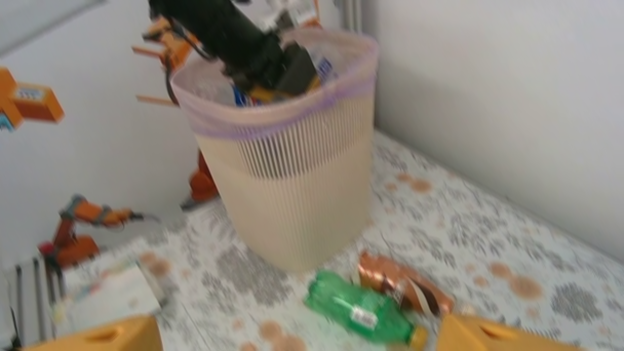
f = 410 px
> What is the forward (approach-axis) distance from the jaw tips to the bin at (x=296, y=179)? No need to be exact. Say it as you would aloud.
Four hundred millimetres
